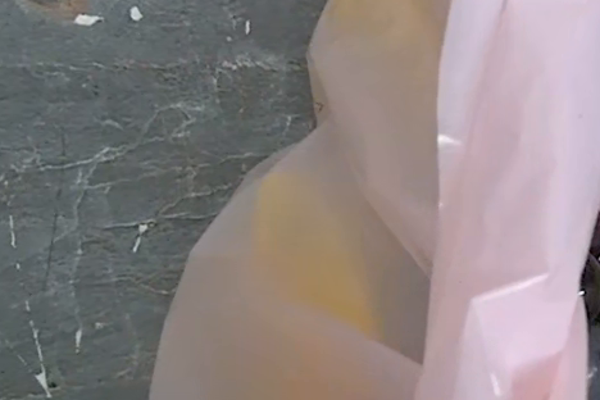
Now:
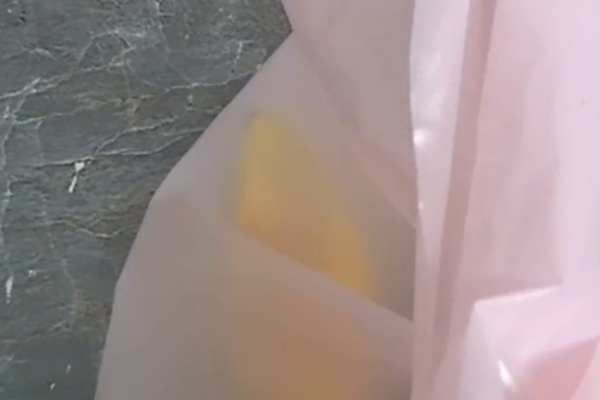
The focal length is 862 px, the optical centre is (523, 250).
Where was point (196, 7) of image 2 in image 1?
[250, 83]
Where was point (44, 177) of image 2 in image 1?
[111, 238]
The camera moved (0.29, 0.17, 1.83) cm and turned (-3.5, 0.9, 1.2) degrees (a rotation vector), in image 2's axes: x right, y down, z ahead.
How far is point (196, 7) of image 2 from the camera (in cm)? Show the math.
Same point in image 1: (250, 83)
Lens distortion: small, but non-square pixels can throw off triangulation
Depth ~ 24.9 cm
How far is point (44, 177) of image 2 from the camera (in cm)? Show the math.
Same point in image 1: (111, 238)
Lens distortion: small
Without the rotation = (111, 238) rotated by (3.5, -0.9, -1.2) degrees = (92, 194)
Parallax in x = 92 - 44 = 48 px
Pixels from centre = 92 - 523 = -431 px
Depth = (focal length * move right - pixels from centre * move ahead) / parallax = (862 * 0.29 - (-431) * 1.83) / 48 = (249.98 - (-788.73)) / 48 = 1038.71 / 48 = 21.6 cm
